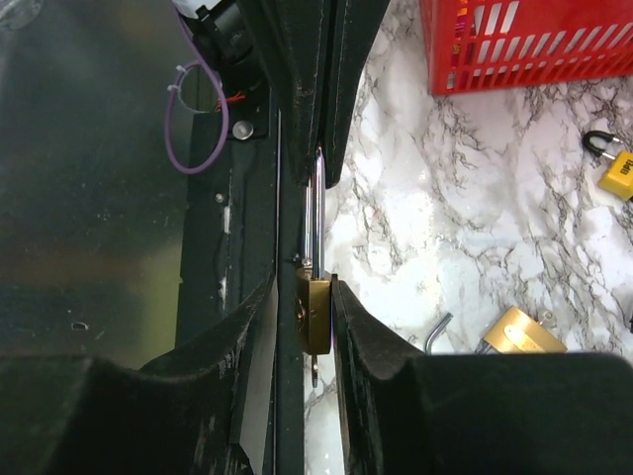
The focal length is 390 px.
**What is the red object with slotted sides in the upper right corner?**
A red plastic basket

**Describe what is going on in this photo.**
Black gripper fingers at the bottom are around a brass padlock with a long silver shackle, and another black gripper reaches down to the shackle from above. More padlocks lie on the pale, veined surface to the right. A dark grey, shiny area fills the left side.

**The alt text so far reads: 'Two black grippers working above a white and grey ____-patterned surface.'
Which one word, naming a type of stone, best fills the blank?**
Marble

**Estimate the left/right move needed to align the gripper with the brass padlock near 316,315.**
Estimate: 0.5 centimetres right.

